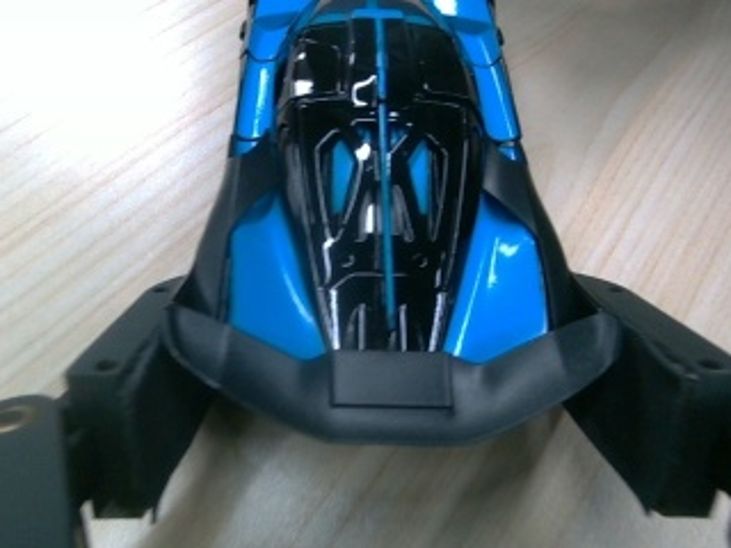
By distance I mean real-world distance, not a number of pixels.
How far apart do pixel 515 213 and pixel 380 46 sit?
1.56 inches

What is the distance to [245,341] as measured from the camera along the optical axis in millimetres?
66

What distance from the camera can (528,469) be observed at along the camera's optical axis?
9.9 cm

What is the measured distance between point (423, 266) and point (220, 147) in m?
0.083

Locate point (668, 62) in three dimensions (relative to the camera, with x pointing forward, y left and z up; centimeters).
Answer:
(16.4, -9.7, 6.8)

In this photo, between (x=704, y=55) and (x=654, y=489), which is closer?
(x=654, y=489)

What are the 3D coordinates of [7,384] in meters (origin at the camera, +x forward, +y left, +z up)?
(0.099, 0.075, -0.023)

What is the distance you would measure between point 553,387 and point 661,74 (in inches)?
5.51

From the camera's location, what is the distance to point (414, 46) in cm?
9.3

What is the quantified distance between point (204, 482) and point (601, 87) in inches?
6.12

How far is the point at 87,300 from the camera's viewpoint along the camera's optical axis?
0.110 m

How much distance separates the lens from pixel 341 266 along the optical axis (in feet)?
0.251

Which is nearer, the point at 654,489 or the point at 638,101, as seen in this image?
the point at 654,489

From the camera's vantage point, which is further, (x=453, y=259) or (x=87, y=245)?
(x=87, y=245)

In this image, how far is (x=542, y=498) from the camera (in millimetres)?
97

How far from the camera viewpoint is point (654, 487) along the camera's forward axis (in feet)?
0.223

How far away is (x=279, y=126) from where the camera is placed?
0.088 meters
